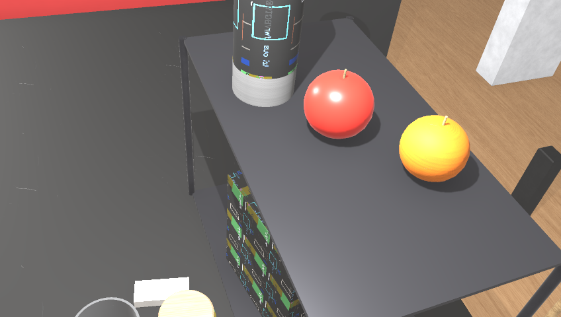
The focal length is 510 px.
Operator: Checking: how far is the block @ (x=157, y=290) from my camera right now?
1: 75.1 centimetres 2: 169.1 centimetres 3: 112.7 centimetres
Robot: 1
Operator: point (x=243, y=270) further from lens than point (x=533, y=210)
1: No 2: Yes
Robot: 1
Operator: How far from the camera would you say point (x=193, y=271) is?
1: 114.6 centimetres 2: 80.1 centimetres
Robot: 2
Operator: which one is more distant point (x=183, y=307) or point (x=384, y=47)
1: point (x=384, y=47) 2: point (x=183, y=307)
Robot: 1
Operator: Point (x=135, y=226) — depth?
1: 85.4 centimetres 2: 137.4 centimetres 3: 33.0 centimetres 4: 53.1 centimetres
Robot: 1
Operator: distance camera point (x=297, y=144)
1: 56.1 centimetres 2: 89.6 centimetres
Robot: 1
